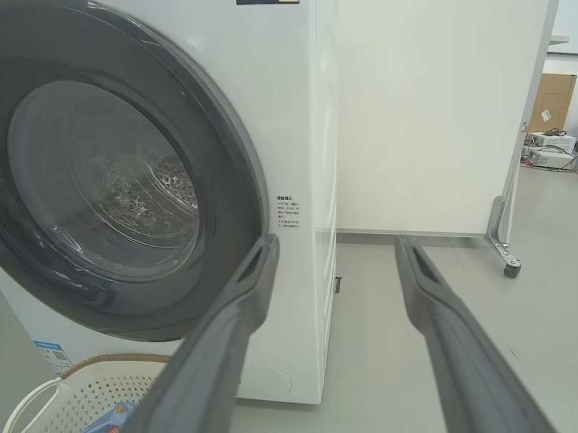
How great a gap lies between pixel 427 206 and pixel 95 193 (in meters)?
0.944

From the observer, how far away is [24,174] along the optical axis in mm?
466

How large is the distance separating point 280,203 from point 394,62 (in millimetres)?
716

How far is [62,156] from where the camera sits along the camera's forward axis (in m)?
0.457

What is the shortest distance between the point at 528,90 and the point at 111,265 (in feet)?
3.745

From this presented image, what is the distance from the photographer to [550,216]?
4.147 ft

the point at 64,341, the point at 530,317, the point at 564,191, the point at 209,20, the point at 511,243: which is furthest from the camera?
the point at 564,191

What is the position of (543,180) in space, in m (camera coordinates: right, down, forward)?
(1.640, -0.246, 1.731)

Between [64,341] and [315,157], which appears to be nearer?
[315,157]

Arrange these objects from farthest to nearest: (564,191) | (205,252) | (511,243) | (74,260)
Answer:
1. (564,191)
2. (511,243)
3. (74,260)
4. (205,252)

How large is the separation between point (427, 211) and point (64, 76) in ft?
3.280

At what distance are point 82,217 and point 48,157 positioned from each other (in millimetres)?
103

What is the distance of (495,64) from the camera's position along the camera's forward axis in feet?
2.645

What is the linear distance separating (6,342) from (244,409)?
2.252ft

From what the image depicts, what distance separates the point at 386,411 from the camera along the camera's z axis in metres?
0.541

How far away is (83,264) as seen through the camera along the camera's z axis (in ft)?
1.639

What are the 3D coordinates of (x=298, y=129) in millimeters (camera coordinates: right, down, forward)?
(10, -99, 344)

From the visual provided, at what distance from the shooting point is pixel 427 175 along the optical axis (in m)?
0.967

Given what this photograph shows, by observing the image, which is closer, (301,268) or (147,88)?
(147,88)

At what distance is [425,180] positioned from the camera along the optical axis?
3.197ft

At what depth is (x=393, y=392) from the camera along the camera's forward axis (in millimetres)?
577

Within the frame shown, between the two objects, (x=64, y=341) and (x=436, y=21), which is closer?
(x=64, y=341)

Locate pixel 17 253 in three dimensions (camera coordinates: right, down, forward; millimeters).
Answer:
(-414, 57, 482)
